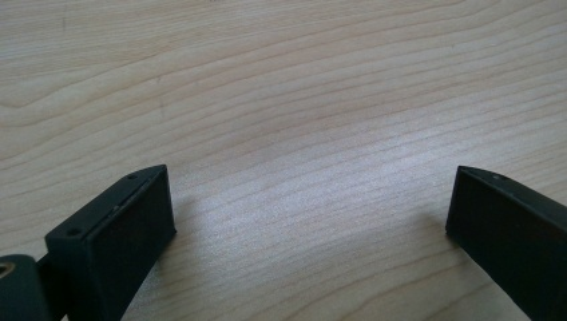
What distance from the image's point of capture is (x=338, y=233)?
0.098 m

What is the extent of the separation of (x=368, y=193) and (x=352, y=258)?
2.4 centimetres

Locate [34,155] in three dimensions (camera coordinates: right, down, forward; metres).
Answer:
(-0.096, -0.002, 0.110)

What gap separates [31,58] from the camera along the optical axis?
0.132m

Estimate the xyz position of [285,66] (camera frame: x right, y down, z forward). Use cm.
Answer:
(0.1, -4.2, 13.0)

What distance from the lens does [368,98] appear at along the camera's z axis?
0.401ft

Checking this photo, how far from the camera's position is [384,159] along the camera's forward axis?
110mm

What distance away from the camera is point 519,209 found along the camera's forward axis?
64 mm

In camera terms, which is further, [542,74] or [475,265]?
[542,74]

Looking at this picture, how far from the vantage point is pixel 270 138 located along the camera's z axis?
0.114 metres

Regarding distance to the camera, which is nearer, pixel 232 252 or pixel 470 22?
pixel 232 252

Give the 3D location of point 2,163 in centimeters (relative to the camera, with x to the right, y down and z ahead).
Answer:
(-10.6, 0.1, 10.9)

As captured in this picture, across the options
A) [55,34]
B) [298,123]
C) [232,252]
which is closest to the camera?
[232,252]

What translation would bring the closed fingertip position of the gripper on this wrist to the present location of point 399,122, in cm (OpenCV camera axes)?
(3.7, -2.3, 0.4)

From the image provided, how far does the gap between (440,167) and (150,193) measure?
10.0cm

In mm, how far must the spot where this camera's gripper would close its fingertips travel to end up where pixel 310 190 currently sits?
9

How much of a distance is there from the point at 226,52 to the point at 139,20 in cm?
5.0

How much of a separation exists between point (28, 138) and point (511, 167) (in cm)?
18.7

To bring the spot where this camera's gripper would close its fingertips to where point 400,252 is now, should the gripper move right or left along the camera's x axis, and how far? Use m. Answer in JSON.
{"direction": "right", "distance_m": 0.029}

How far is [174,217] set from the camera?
0.101 m

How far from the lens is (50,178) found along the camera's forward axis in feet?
0.349

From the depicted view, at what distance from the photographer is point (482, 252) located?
76 mm

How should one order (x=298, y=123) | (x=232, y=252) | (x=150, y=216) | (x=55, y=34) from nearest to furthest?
(x=150, y=216) < (x=232, y=252) < (x=298, y=123) < (x=55, y=34)

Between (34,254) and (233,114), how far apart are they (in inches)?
3.26

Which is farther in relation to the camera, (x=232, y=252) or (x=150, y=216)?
(x=232, y=252)

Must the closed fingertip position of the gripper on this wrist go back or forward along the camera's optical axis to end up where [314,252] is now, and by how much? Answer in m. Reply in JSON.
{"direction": "back", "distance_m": 0.018}
